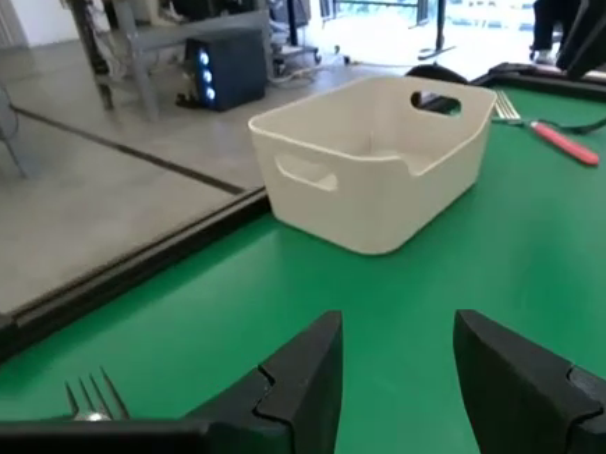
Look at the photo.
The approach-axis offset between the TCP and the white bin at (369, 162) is 19.8 cm.
